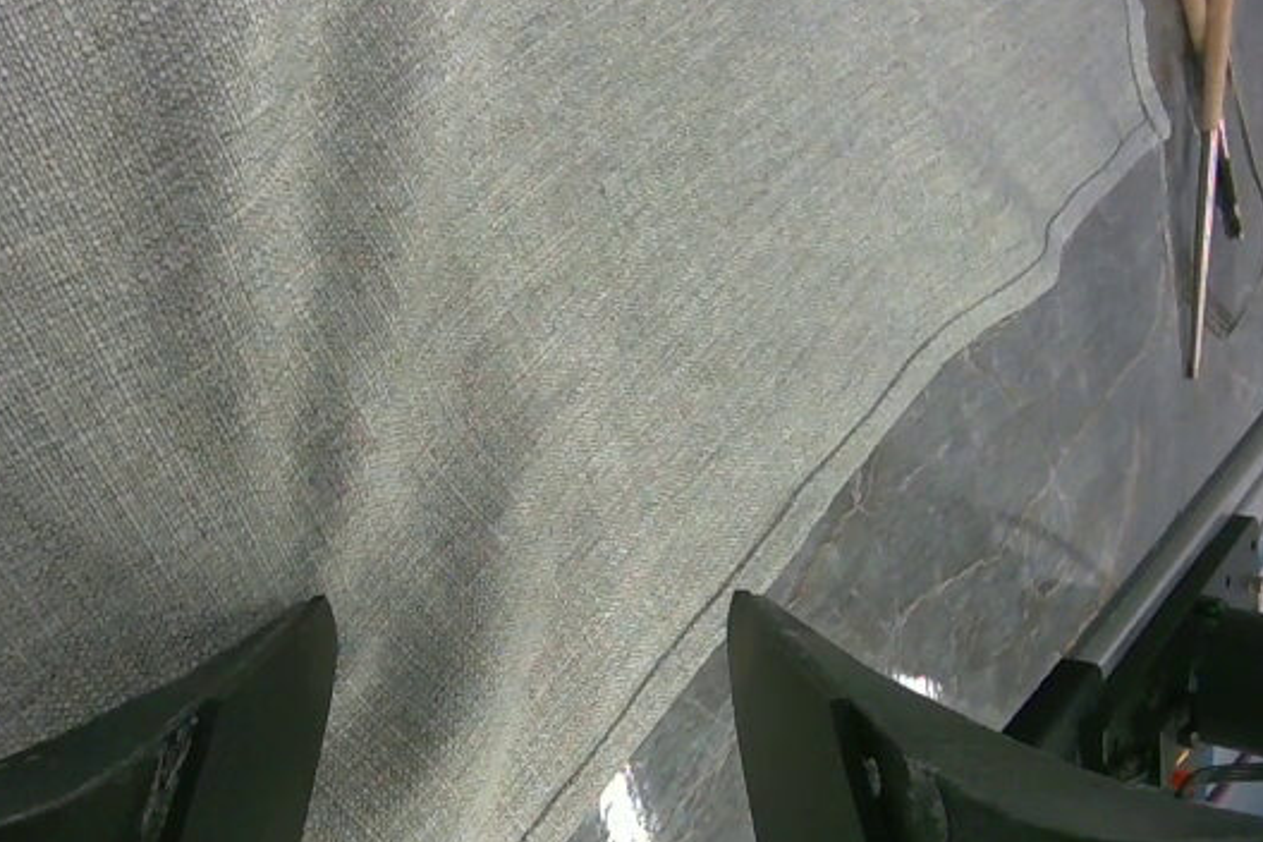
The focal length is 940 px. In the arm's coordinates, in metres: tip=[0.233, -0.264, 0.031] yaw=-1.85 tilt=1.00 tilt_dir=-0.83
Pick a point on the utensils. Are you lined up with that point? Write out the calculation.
Utensils: at (1213, 96)
Going straight down, the gripper lands at: (441, 601)
Error right in the picture ≈ 0.363 m
Error up in the picture ≈ 0.162 m
Picture right, in the arm's axes = (cos(yaw), sin(yaw)) = (cos(-1.85), sin(-1.85)) = (-0.276, -0.961)
Picture up, in the arm's axes = (-sin(yaw), cos(yaw)) = (0.961, -0.276)
Move = error right × picture right + error up × picture up = 0.363 × (-0.276, -0.961) + 0.162 × (0.961, -0.276) = (0.055, -0.394) m
New position = tip + move = (0.233, -0.264) + (0.055, -0.394) = (0.288, -0.658) m
Distance to move = √(0.055² + (-0.394)²) = 0.398 m
Lined up (within 0.02 m)? 0.398 ≥ 0.02, so no
